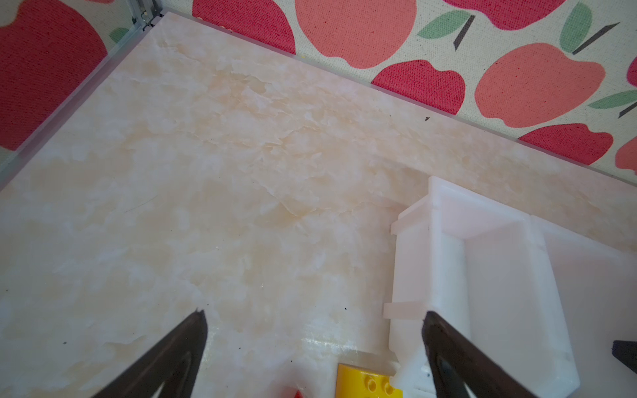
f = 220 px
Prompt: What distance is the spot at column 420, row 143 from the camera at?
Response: about 0.368 m

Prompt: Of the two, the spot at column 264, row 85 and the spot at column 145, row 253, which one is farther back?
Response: the spot at column 264, row 85

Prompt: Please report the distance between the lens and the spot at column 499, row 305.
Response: about 0.233 m

